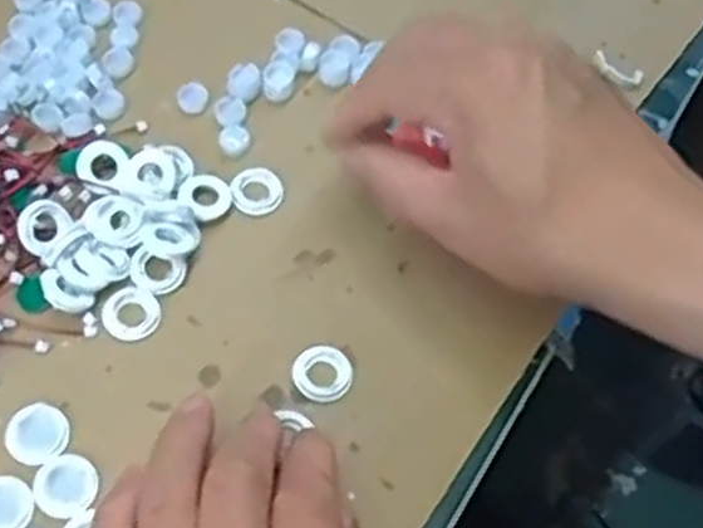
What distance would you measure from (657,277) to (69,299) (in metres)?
0.219

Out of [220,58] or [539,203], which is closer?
[539,203]

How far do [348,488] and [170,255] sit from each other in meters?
0.118

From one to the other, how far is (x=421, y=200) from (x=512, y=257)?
0.040 m

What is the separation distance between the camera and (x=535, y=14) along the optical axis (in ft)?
1.613

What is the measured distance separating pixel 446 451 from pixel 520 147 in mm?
122

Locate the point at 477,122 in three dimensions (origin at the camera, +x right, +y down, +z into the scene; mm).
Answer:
(43, -48, 324)

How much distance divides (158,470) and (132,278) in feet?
0.328

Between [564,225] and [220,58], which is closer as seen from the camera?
[564,225]

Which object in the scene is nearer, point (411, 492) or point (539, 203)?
point (539, 203)

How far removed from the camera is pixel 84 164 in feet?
1.318

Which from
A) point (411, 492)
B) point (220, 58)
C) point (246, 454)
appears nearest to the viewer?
point (246, 454)

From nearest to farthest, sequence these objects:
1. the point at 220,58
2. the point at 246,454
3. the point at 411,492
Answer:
the point at 246,454 < the point at 411,492 < the point at 220,58

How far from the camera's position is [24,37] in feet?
1.440

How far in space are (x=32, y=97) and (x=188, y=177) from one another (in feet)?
0.277

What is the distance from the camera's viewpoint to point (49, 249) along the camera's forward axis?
37.7cm

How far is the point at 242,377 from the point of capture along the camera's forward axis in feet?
1.219

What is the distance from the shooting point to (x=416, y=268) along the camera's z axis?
0.407 meters

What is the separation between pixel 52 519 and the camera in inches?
13.09

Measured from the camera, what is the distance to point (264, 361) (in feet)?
1.236

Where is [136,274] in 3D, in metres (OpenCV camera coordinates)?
(-0.088, 0.004, 0.382)

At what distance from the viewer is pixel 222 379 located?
371 millimetres

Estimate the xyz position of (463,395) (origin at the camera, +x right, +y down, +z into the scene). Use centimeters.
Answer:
(4.5, 5.3, 38.3)
